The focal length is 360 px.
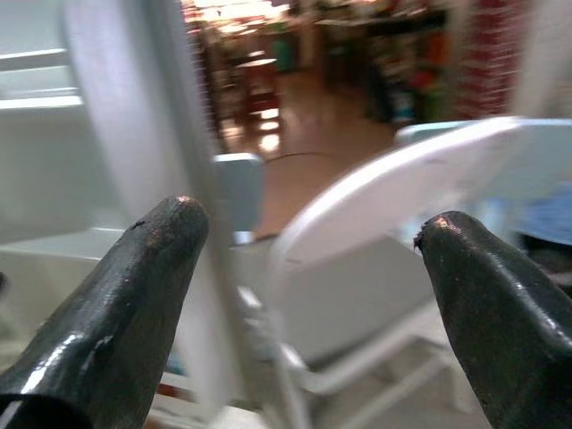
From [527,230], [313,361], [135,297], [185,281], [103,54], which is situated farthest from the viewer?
[527,230]

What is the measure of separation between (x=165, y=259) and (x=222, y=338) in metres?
0.523

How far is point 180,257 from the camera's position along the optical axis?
82 mm

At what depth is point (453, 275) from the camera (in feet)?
0.279

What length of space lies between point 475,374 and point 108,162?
400 millimetres

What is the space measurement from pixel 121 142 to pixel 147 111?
45 millimetres

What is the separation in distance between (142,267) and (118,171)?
1.210 ft

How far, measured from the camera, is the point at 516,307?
64 millimetres

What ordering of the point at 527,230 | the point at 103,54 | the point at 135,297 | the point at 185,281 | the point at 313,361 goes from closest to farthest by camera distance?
the point at 135,297
the point at 185,281
the point at 103,54
the point at 313,361
the point at 527,230

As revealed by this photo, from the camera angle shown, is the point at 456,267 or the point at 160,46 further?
the point at 160,46

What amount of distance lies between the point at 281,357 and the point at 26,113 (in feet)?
1.616

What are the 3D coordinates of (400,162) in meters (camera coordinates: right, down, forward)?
(0.111, -0.047, 0.354)

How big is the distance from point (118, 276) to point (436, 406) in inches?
41.29

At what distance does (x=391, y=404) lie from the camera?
825 mm

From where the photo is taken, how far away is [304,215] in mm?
361

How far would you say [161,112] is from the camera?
0.414m

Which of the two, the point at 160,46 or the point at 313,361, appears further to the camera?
the point at 313,361

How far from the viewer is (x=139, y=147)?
1.327 ft

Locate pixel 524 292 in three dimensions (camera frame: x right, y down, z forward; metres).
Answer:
(0.042, 0.015, 0.065)

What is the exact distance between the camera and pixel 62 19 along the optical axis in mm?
329

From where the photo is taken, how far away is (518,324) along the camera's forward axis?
6.4 centimetres

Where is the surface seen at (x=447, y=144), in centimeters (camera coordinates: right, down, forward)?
(16.5, -6.8, 37.3)
